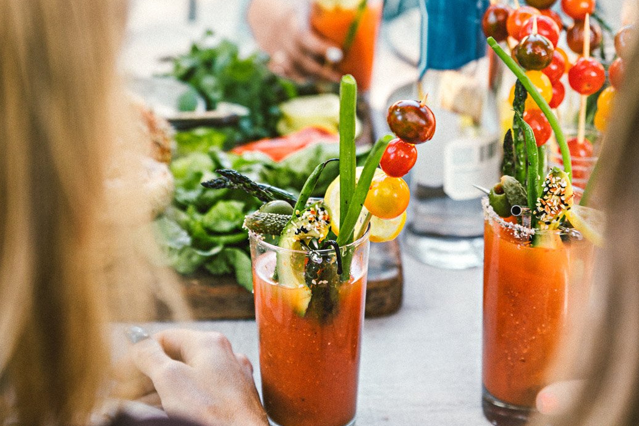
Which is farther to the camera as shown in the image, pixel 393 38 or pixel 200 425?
pixel 393 38

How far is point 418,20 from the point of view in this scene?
1.81 metres

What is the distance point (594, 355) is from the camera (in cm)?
43

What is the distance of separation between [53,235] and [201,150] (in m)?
0.84

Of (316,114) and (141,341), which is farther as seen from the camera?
(316,114)

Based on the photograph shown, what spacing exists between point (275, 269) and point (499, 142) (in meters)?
0.56

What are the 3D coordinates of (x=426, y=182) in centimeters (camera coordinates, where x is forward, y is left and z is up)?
(119, -17, 5)

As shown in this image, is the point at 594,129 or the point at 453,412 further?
the point at 594,129

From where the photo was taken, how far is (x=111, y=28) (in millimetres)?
472

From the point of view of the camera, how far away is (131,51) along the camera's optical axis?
1.69 feet

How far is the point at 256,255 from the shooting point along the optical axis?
0.70 metres

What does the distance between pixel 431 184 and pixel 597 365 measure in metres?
0.77

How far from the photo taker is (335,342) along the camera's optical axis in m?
0.69

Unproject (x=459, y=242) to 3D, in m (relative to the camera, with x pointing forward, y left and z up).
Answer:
(1.14, -0.22, -0.04)

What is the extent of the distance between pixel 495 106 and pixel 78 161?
83 centimetres

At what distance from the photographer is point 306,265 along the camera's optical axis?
0.65 m

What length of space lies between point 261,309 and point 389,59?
1.22 metres

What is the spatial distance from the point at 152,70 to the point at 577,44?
1.05 metres

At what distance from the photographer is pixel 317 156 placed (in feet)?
3.85

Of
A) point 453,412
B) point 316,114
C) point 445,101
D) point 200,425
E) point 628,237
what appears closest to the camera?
point 628,237

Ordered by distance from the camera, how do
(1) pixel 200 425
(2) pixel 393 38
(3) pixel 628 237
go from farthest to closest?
(2) pixel 393 38 → (1) pixel 200 425 → (3) pixel 628 237

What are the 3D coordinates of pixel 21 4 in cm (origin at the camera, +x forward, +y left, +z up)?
(43, 17, 12)

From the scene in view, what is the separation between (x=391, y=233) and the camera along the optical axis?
716 millimetres
